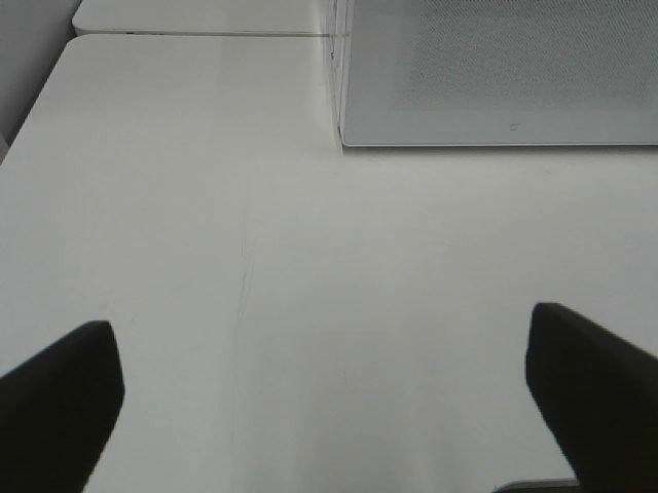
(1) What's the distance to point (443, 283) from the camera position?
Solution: about 0.428 m
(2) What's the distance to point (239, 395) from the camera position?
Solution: about 0.358 m
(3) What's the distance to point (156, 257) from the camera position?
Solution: about 0.435 m
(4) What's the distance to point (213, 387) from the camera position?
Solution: about 0.361 m
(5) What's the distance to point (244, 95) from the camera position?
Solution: about 0.594 m
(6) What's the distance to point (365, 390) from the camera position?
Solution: about 0.364 m
